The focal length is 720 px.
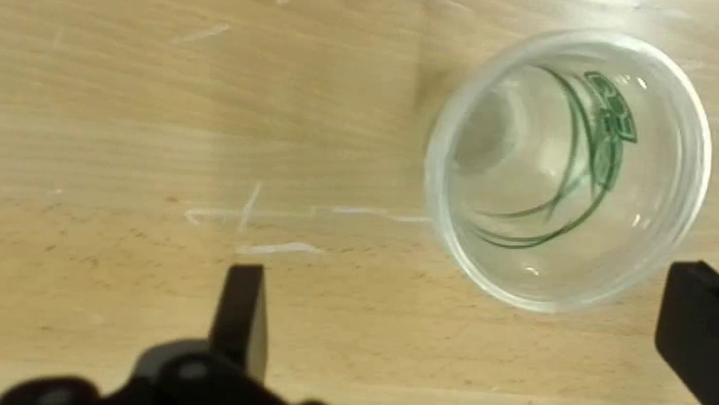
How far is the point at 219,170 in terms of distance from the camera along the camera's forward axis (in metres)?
0.345

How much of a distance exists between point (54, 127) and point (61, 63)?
0.029 m

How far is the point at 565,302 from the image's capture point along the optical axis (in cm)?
33.8

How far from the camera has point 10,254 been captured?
342mm

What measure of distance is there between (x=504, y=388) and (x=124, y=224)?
21.9cm

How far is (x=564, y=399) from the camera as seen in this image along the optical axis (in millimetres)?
395

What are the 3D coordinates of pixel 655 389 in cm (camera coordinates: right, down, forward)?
(16.8, 10.6, 40.0)

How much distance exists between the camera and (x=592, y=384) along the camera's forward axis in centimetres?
39.4

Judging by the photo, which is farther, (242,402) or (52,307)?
(52,307)

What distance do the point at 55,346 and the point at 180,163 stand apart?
11.4 centimetres

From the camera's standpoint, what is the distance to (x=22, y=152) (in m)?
0.333

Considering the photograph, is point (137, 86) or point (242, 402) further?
point (137, 86)

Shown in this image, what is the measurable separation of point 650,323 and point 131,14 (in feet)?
1.009

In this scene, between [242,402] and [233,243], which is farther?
[233,243]

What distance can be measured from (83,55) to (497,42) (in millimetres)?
191

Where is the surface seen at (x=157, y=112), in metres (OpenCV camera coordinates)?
(-0.094, -0.041, 0.336)

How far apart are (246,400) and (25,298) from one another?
28.7cm

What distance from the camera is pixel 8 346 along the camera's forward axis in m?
0.351

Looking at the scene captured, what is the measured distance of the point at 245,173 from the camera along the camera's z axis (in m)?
0.347

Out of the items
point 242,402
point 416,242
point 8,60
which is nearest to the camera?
point 242,402

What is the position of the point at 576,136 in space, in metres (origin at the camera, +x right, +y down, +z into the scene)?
(0.108, -0.033, 0.361)

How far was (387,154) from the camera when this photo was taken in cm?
35.3

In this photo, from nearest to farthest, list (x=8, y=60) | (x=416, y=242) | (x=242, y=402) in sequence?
1. (x=242, y=402)
2. (x=8, y=60)
3. (x=416, y=242)
